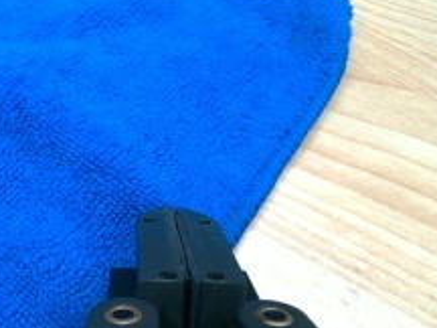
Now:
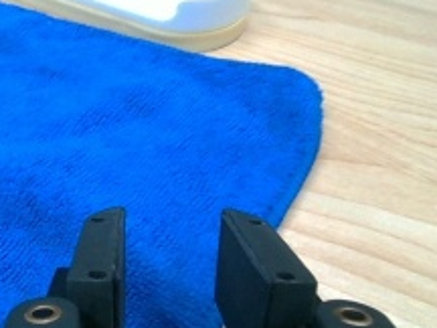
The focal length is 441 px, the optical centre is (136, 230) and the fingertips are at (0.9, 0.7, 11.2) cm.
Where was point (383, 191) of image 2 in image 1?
[411, 116]
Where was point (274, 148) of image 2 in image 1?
[294, 68]
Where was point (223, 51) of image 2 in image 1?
out of view
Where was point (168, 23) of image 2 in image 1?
out of view
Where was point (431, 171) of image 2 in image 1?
out of view
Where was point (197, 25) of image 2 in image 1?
out of view
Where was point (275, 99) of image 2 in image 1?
[299, 12]
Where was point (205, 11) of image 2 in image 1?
out of view
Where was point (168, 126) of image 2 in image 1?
[178, 35]
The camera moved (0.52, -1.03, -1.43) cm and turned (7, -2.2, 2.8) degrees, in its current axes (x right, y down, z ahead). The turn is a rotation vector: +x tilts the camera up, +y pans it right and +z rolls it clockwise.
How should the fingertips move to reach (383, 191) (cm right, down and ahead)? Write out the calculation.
Same point in image 1: (411, 116)
Lens distortion: small
With the camera's turn undone = (411, 116) rotated by (-7, 2.2, -2.8) degrees = (423, 156)
Parallax in x = 423 − 383 = 40 px
Pixels from centre = 423 − 136 = 287 px
Depth = (focal length × move right − pixels from centre × move ahead) / parallax = (441 × 0.52 − 287 × (-1.43)) / 40 = (229.32 − (-410.41)) / 40 = 639.73 / 40 = 16.0 cm
Right of the camera = (x − centre x) × depth / focal length = (383 − 136) × 16.0 / 441 = 9.0 cm
Down from the camera = (y − centre y) × depth / focal length = (191 − 230) × 16.0 / 441 = -1.4 cm
From the fingertips = (right, down, depth) − fingertips = (9.0, -1.4, 16.0) − (0.9, 0.7, 11.2) = (8.1, -2.1, 4.8) cm
If I closed now, would that point be between the fingertips? no
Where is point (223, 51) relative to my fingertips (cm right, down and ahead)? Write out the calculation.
Same point in image 1: out of view, so can't triangulate
Depth ≈ 21.8 cm
Right of the camera = (x − centre x) × depth / focal length = (223 − 136) × 21.8 / 441 = 4.3 cm
Down from the camera = (y − centre y) × depth / focal length = (51 − 230) × 21.8 / 441 = -8.8 cm
From the fingertips = (right, down, depth) − fingertips = (4.3, -8.8, 21.8) − (0.9, 0.7, 11.2) = (3.4, -9.5, 10.6) cm
If I closed now, would that point be between the fingertips? no
